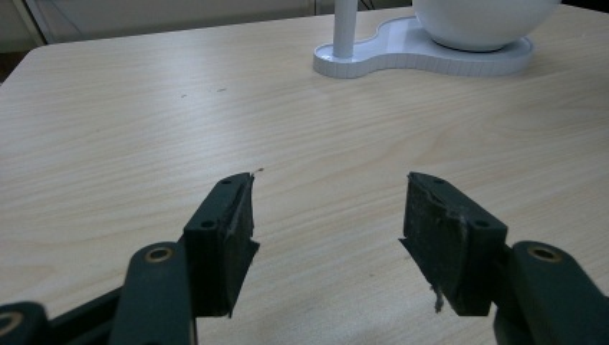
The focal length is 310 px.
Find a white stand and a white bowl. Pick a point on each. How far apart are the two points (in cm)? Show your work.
White stand: pixel (400, 48), depth ≈ 31.9 cm
White bowl: pixel (473, 25), depth ≈ 28.3 cm
Gap in the image plane ≈ 5.7 cm
Depth gap = 31.9 - 28.3 = 3.6 cm
Straight-line distance = √(gap in the image plane² + depth gap²) = √(5.7² + 3.6²) = 6.7 cm
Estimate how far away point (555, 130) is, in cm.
23.2
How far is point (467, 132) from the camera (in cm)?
22.8
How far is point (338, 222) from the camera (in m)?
0.161
